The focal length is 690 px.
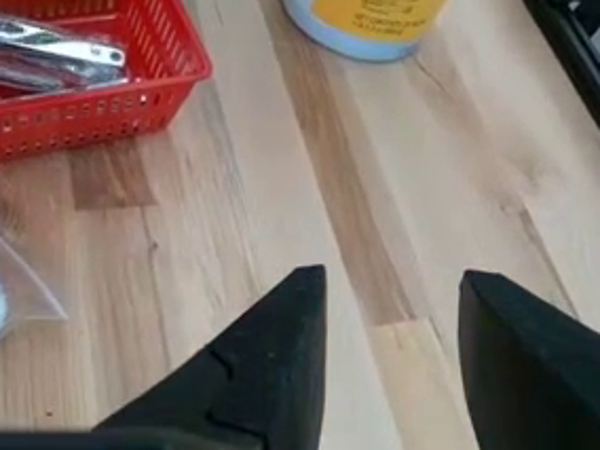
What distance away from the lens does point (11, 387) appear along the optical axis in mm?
296

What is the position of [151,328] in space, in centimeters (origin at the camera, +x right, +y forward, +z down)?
(-6.9, 32.5, 4.7)

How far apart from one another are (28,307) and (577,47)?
41.5cm

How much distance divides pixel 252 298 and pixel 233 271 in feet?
0.056

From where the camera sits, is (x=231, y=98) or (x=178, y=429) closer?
(x=178, y=429)

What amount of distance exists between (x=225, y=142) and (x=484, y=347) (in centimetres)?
31.2

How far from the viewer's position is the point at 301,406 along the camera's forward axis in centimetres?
7.9

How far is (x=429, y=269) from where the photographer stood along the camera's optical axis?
381 millimetres

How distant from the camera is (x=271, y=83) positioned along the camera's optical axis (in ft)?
1.384

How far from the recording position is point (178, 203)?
36.2cm

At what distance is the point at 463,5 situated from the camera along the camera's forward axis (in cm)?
51.5

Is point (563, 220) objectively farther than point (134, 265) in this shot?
Yes

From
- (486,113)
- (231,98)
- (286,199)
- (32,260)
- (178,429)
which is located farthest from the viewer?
(486,113)

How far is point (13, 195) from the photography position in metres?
0.340

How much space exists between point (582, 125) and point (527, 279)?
14.9cm

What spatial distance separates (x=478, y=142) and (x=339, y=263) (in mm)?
142

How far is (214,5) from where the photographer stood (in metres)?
0.444

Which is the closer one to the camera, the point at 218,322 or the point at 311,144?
the point at 218,322

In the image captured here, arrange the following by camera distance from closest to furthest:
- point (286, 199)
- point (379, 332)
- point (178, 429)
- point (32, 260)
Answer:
point (178, 429) < point (32, 260) < point (379, 332) < point (286, 199)

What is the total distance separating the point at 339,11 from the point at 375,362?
21.6cm

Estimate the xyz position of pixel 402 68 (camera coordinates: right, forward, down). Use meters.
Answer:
(0.070, 0.459, -0.107)

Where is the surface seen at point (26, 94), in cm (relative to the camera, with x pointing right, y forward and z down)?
(-14.6, 36.6, -7.0)

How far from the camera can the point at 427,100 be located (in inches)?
17.71
